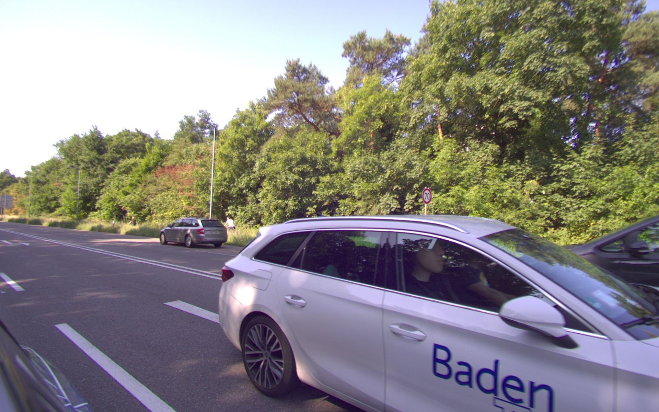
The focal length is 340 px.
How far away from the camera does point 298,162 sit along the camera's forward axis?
81.1 feet

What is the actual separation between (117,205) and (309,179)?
30.3 metres

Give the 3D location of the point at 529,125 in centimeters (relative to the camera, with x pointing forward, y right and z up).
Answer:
(1984, 1190, 448)

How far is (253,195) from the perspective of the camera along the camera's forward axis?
28620 millimetres

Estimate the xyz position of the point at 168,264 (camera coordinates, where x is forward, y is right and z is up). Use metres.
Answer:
(10.12, -4.62, -1.71)

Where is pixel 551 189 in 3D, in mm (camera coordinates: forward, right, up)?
(16136, 10714, 730)

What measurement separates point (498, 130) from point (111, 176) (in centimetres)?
5051

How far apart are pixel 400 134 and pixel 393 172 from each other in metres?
5.31

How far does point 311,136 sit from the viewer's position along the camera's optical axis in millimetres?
25758

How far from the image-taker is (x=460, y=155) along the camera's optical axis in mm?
17328

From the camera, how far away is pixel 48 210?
255 ft

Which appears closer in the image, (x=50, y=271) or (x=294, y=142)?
(x=50, y=271)

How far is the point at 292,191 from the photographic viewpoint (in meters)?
24.7

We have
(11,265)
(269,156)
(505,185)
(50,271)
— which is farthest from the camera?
(269,156)

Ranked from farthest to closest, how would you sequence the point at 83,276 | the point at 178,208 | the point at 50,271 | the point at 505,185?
the point at 178,208, the point at 505,185, the point at 50,271, the point at 83,276

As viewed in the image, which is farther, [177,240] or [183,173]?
[183,173]

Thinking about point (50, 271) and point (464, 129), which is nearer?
point (50, 271)

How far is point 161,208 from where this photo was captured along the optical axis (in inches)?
1319

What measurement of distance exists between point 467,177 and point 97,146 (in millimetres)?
57683

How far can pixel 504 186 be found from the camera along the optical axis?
1516cm

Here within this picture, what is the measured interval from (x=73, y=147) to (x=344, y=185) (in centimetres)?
6223

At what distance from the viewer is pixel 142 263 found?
10.1 meters

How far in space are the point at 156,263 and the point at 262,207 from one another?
17.4 meters
